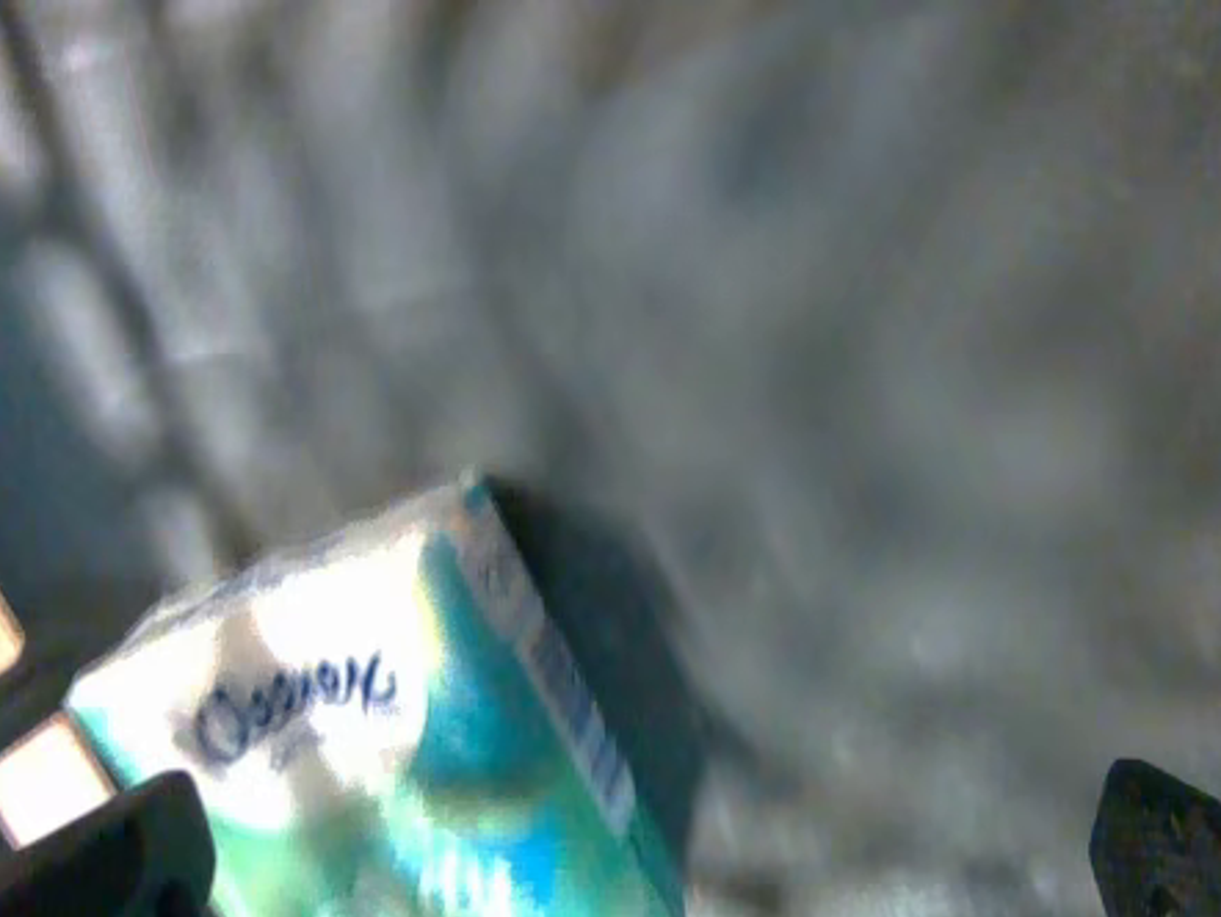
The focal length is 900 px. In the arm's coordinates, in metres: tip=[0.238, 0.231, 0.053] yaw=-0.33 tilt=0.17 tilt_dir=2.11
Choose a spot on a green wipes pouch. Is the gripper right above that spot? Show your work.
Green wipes pouch: at (352, 686)
Spot straight below the gripper: (683, 658)
Error right in the image ~ -0.035 m
Error up in the image ~ 0.008 m (measured parallel to the ground, though from here the point appears below the landing spot)
Image right, in the arm's axes = (cos(yaw), sin(yaw)) = (cos(-0.33), sin(-0.33)) = (0.946, -0.324)
Image up, in the arm's axes = (-sin(yaw), cos(yaw)) = (0.324, 0.946)
Move = error right * image right + error up * image up = -0.035 * (0.946, -0.324) + 0.008 * (0.324, 0.946) = (-0.031, 0.019) m
New position = tip + move = (0.238, 0.231) + (-0.031, 0.019) = (0.207, 0.250) m
Distance to move = sqrt((-0.031)**2 + 0.019**2) = 0.036 m
Lined up (within 0.02 m)? 0.036 >= 0.02, so no
